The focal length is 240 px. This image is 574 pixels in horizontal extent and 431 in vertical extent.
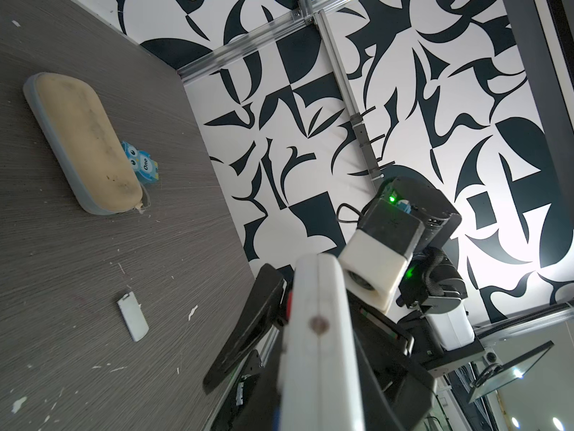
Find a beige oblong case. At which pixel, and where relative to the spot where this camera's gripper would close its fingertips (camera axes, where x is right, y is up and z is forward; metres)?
[84, 142], offset (-0.266, 0.135, 0.241)

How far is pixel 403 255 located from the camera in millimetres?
119

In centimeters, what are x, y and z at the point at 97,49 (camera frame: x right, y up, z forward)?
(-34.0, 28.2, 47.0)

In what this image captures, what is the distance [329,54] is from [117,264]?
2.251ft

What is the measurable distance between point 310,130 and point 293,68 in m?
0.184

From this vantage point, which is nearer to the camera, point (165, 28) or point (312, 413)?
point (312, 413)

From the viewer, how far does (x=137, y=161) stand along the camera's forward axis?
0.445 meters

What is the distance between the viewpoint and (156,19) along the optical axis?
0.586 m

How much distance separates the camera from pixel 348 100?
675mm

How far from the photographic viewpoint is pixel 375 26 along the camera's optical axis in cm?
66.2

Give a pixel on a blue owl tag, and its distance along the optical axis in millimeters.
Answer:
(141, 164), 452 millimeters

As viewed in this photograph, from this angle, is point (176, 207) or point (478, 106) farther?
point (478, 106)

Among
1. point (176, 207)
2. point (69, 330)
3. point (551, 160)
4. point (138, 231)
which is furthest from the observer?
point (551, 160)

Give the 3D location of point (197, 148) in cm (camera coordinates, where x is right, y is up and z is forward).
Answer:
(-24.2, 17.4, 69.3)

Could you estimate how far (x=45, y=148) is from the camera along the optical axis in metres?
0.335

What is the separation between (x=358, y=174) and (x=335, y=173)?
0.071 metres

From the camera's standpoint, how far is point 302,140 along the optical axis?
74.2 centimetres

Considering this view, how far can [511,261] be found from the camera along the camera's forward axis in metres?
0.649

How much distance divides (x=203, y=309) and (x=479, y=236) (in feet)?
2.501
